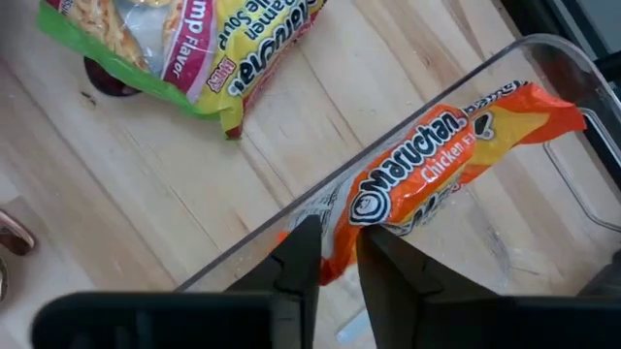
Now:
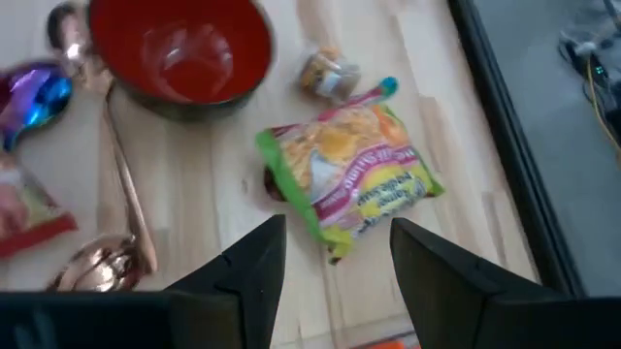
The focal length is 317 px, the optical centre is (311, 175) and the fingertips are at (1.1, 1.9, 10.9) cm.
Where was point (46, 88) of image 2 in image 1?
out of view
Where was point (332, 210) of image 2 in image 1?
[190, 73]
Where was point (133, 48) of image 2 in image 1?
out of view
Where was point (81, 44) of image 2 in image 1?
out of view
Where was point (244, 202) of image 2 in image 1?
[98, 118]
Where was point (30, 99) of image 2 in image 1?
out of view
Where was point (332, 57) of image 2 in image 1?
out of view
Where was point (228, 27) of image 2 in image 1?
out of view
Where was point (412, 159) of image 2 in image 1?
out of view
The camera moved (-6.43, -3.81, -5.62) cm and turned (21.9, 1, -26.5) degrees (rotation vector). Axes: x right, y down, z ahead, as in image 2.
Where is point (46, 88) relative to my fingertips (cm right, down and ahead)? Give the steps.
Same point in image 1: out of view, so can't triangulate
Depth by eye ≈ 21.8 cm
Right of the camera ≈ -18.5 cm
Down from the camera ≈ -6.1 cm
Offset = (right, down, depth) − fingertips = (-18.5, -6.1, 21.8) − (1.1, 1.9, 10.9) = (-19.6, -8.0, 10.9) cm
Between the fingers? no
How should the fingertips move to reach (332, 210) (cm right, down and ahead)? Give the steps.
Same point in image 1: (190, 73)
Lens distortion: small
With the camera's turn undone = (190, 73) rotated by (-21.9, -1, 26.5) degrees = (221, 152)
Shift in x = 221 − 332 = -111 px
Pixels from centre = 221 − 311 = -90 px
Depth = (focal length × move right − pixels from centre × move ahead) ÷ shift = (317 × (-6.43) − (-90) × (-5.62)) ÷ (-111) = (-2038.31 − 505.8) ÷ (-111) = -2544.11 ÷ (-111) = 22.9 cm
Right of the camera = (x − centre x) × depth ÷ focal length = (332 − 311) × 22.9 ÷ 317 = 1.5 cm
Down from the camera = (y − centre y) × depth ÷ focal length = (210 − 175) × 22.9 ÷ 317 = 2.5 cm
Offset = (right, down, depth) − fingertips = (1.5, 2.5, 22.9) − (1.1, 1.9, 10.9) = (0.4, 0.6, 12.0) cm
Between the fingers? no
